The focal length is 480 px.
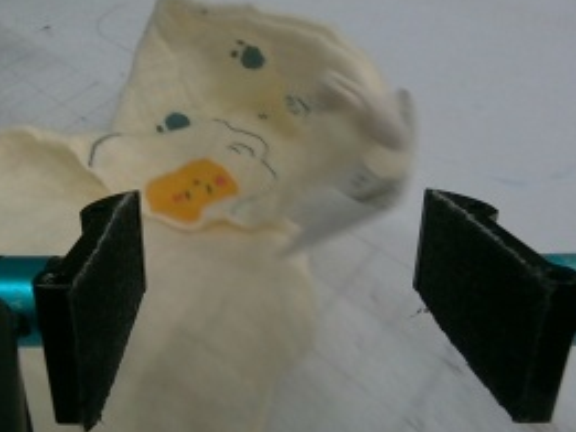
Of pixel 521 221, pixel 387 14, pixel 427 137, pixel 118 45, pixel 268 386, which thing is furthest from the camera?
pixel 387 14

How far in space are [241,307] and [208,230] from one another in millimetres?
35

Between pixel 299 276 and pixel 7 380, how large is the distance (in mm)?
128

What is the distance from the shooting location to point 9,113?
23.5 centimetres

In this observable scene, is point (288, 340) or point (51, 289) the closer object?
point (51, 289)

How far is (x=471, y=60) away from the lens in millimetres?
268

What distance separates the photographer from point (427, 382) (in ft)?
0.506

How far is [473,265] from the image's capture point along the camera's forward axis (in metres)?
0.088

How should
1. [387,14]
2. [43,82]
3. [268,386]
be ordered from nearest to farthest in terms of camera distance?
[268,386] < [43,82] < [387,14]

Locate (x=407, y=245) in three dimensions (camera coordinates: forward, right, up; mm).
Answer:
(188, 44, -11)

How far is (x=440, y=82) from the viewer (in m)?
0.255

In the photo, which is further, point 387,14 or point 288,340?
point 387,14

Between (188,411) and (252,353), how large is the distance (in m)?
0.026

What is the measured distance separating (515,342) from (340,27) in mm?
251

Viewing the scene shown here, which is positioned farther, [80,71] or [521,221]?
[80,71]

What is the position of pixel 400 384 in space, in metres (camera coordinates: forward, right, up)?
(0.154, 0.034, -0.052)

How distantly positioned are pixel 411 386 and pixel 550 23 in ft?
0.801

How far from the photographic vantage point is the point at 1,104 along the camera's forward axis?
239mm

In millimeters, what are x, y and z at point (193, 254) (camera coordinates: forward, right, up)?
(176, -35, -14)

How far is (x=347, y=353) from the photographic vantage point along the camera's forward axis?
0.523 ft

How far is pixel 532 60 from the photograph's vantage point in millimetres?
268

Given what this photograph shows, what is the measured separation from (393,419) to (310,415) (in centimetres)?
2.5

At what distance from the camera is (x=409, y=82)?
0.836ft
